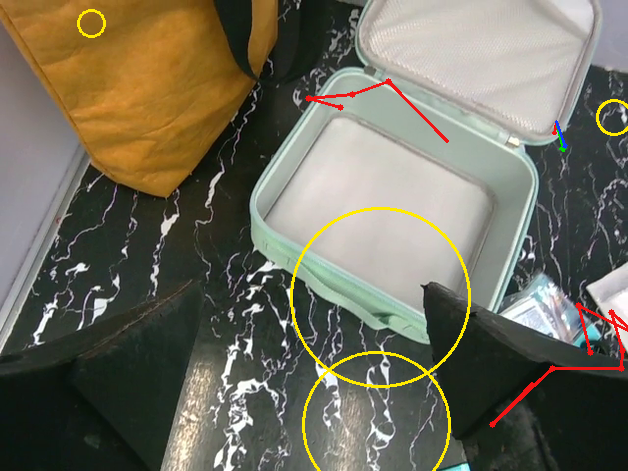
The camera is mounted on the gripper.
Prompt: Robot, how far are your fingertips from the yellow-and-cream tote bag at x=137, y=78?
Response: Roughly 10.3 inches.

